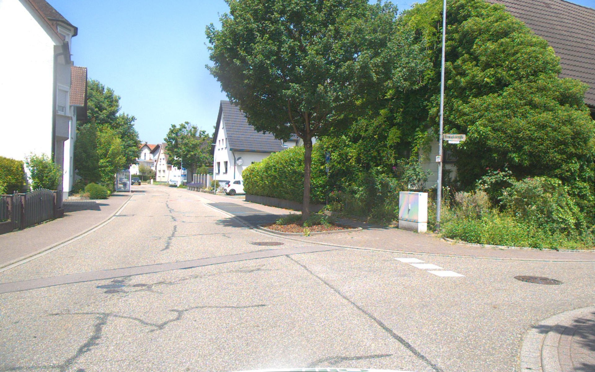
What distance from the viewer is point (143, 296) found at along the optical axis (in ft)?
21.6

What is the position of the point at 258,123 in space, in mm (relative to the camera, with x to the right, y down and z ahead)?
(-1381, -1812, 15881)

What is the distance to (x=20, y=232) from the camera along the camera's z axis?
1354 centimetres

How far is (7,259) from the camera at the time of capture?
31.0 feet

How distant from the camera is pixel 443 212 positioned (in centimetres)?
1542

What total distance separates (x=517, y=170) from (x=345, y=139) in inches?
332

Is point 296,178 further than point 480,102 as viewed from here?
Yes

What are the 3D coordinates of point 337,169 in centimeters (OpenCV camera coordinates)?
(162, -58, 2279)

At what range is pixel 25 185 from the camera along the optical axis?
63.2 feet

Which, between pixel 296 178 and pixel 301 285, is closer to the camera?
pixel 301 285

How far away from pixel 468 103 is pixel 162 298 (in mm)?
12247

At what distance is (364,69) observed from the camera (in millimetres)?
12908

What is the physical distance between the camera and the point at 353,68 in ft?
43.9

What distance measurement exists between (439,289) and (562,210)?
8179 millimetres

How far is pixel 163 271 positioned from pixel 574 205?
11411 millimetres

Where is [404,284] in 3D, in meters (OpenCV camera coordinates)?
(1.56, 1.48, 7.65)

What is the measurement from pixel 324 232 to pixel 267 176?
16.0 m

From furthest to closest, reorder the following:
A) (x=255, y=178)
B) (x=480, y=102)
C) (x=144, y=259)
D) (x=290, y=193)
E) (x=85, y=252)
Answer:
(x=255, y=178) > (x=290, y=193) > (x=480, y=102) > (x=85, y=252) > (x=144, y=259)

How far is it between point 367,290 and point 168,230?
9.54m

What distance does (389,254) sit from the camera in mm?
11033

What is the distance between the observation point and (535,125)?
45.3ft

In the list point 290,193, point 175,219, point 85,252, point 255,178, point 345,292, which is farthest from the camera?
point 255,178

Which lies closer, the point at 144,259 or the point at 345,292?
the point at 345,292
